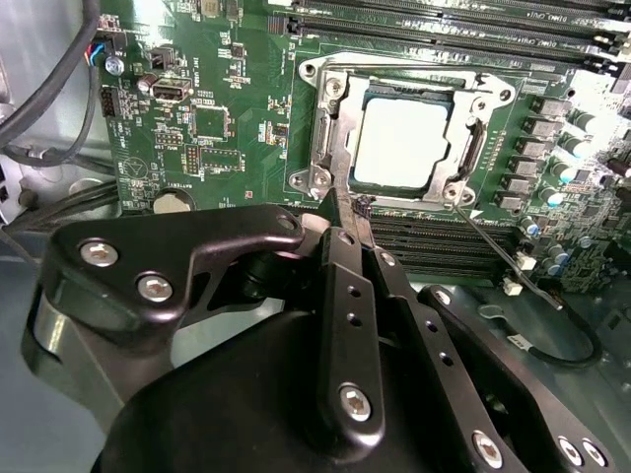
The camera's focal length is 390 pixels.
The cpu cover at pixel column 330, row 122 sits 7.3 inches from the camera.
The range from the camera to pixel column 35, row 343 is 2.9 inches.
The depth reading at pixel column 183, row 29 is 6.6 inches.
